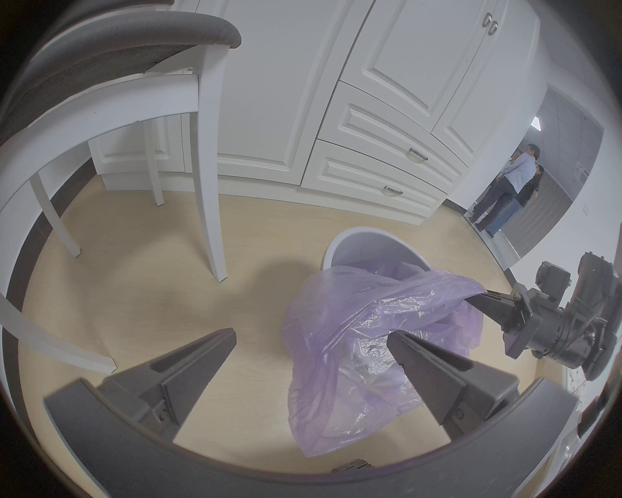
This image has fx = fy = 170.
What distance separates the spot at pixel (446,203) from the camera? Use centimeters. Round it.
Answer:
161 cm
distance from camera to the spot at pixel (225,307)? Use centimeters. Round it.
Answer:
34 cm
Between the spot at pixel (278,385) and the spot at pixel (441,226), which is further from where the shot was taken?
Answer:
the spot at pixel (441,226)
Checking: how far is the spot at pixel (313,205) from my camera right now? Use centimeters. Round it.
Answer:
69 cm
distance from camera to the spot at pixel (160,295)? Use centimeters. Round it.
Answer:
29 cm
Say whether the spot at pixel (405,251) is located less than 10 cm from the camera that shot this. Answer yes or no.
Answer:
no
